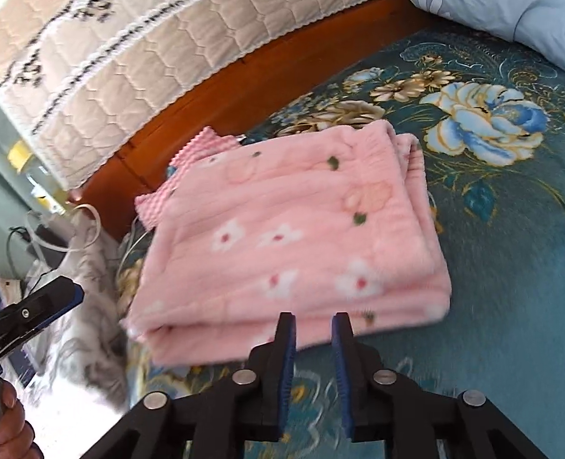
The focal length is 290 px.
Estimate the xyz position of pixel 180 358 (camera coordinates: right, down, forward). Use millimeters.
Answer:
(-98, 120, 245)

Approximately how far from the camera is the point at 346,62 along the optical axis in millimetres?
562

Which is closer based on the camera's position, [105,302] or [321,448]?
[321,448]

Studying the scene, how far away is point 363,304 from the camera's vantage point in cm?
19.3

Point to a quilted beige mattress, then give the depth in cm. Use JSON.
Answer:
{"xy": [151, 23], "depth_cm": 36.3}

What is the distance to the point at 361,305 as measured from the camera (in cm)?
19.4

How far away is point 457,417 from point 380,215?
6.30 inches

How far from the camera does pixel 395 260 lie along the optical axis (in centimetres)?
17.3

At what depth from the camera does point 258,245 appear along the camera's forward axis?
23.3 centimetres

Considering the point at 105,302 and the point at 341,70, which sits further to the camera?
the point at 341,70

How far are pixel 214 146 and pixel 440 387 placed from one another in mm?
486

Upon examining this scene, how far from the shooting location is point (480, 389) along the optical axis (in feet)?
0.46

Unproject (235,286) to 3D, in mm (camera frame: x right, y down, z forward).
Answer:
(-37, 44, 221)

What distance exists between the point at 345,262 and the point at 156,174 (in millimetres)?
464

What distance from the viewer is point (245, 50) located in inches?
18.45

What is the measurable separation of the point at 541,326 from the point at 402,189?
15.2 cm

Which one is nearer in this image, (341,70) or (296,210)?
(296,210)

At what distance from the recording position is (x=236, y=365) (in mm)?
244
